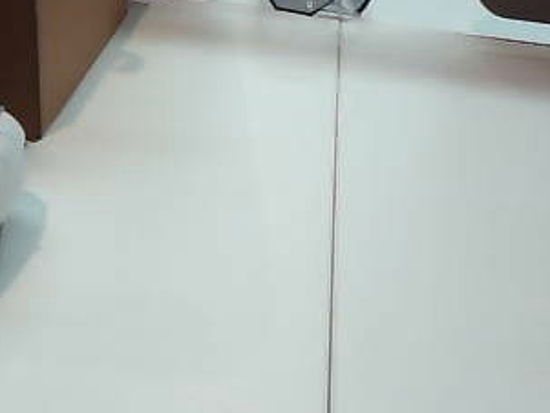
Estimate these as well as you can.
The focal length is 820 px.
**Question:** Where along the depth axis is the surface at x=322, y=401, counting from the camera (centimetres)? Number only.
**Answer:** 32.0

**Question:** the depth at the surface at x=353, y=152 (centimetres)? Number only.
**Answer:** 50.0

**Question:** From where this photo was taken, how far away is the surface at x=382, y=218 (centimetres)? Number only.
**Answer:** 44.0

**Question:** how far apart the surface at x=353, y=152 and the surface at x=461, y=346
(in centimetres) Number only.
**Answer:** 17.1

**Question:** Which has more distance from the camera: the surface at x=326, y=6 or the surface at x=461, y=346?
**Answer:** surface at x=326, y=6

